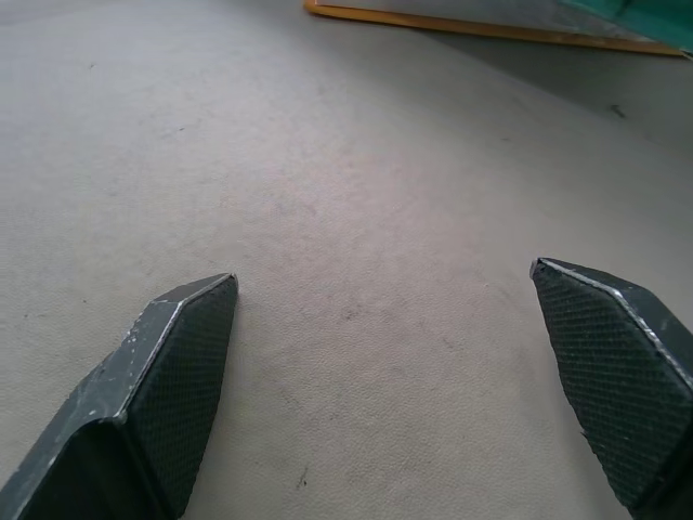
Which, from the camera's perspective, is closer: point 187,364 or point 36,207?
point 187,364

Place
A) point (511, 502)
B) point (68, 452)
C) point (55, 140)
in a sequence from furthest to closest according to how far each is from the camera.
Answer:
1. point (55, 140)
2. point (511, 502)
3. point (68, 452)

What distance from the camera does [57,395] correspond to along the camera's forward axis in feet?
0.280

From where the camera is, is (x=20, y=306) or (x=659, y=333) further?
(x=20, y=306)

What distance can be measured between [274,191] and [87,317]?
0.199ft

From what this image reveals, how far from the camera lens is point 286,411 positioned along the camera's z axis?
9.1 cm

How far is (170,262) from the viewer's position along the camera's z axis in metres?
0.111

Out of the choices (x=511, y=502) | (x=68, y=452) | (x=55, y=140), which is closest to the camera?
(x=68, y=452)

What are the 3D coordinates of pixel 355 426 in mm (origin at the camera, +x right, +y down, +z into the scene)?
(2, 35, 91)

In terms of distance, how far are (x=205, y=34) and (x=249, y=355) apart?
15.1 cm

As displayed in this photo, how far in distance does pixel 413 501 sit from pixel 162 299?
2.43 inches

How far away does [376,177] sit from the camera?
5.50 inches

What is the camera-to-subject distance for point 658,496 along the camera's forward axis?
0.203ft

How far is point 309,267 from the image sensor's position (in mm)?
114

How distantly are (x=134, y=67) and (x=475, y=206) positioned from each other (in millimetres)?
136

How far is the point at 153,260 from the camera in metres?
0.110

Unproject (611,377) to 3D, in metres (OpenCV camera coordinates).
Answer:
(0.045, 0.020, 0.072)

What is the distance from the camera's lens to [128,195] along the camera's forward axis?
0.400ft

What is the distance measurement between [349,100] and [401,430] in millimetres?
124

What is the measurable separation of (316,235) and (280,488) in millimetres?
65

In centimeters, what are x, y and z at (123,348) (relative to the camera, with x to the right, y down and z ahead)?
(-3.5, 1.4, 6.6)

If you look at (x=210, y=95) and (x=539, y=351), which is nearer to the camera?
(x=539, y=351)

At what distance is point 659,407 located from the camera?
0.061m
